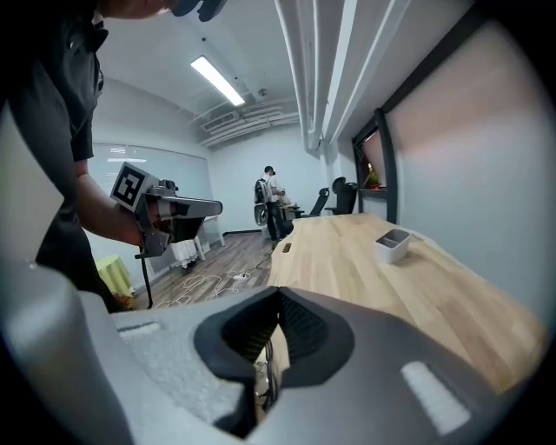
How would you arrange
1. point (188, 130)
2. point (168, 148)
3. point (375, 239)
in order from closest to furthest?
1. point (375, 239)
2. point (168, 148)
3. point (188, 130)

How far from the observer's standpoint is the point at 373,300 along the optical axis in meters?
0.26

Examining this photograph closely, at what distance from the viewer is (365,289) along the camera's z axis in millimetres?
297

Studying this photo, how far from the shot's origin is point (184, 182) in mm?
2592

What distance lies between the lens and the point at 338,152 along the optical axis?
76.10 inches

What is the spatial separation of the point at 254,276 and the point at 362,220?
58.84 inches

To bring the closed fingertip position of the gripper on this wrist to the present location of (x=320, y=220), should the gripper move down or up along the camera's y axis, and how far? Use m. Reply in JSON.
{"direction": "up", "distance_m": 0.074}

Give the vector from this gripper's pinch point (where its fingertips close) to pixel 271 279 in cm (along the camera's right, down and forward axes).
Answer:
(-2.2, 14.2, 32.1)

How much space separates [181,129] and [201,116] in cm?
59.3

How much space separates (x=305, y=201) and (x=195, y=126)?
141.20 inches

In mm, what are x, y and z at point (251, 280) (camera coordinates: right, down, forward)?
(-379, 767, 1636)

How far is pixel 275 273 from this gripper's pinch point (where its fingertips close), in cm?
37.9

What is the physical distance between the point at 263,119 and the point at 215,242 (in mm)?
3257

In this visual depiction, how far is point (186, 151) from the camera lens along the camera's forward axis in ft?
8.31

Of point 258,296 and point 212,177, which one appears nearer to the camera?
point 258,296

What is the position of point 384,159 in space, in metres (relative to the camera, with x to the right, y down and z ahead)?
(1.079, -0.655, 1.059)

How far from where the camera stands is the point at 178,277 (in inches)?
68.54

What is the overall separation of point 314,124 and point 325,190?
110.8cm

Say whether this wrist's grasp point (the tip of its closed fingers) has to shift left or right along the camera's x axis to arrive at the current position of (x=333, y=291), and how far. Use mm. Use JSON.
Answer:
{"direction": "right", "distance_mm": 154}

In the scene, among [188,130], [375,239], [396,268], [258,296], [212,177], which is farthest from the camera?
[212,177]

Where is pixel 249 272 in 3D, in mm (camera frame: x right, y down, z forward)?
(-444, 732, 1826)

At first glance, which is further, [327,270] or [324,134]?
[324,134]

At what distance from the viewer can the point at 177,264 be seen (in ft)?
7.00

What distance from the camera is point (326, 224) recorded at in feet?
3.18

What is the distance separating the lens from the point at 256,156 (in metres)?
3.19

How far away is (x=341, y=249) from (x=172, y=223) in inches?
23.84
